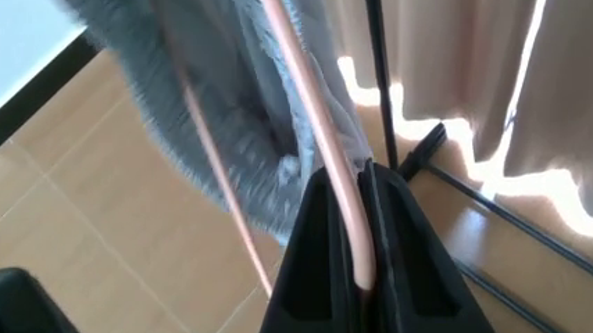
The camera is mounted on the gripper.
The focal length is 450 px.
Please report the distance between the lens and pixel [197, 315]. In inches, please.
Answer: about 43 in
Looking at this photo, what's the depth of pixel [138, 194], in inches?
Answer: about 52 in
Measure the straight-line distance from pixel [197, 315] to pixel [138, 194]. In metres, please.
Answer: about 0.41 m
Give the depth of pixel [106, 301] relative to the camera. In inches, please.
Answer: about 47 in
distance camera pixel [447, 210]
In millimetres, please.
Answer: about 996 mm
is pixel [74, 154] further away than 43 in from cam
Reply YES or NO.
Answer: YES
